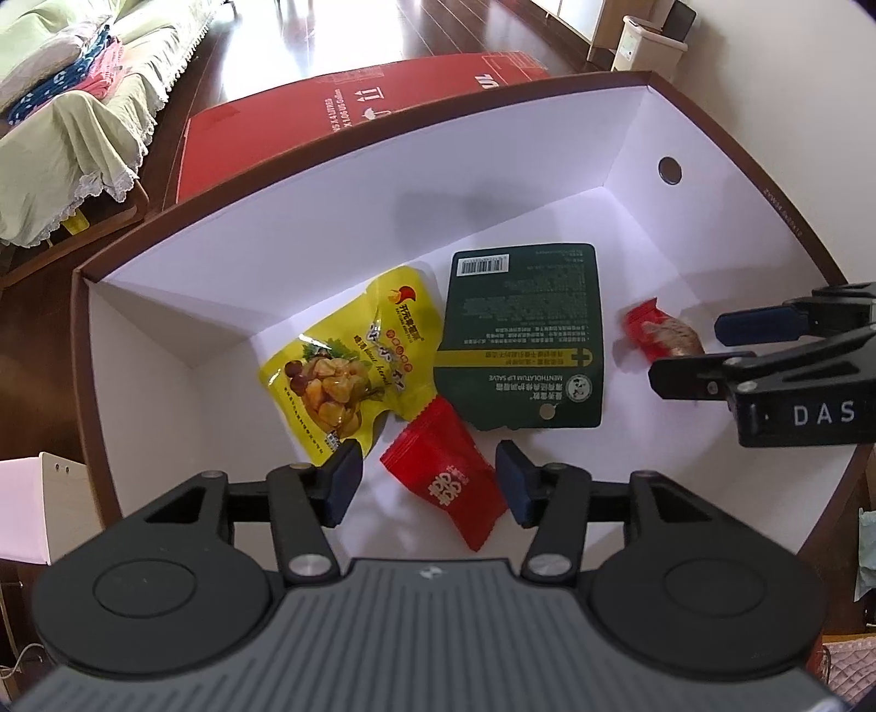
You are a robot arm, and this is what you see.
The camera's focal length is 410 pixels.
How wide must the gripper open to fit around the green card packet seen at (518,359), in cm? 8.5
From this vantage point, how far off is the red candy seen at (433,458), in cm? 19.1
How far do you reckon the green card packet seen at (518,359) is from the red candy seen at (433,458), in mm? 66
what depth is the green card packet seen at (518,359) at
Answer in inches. 8.1
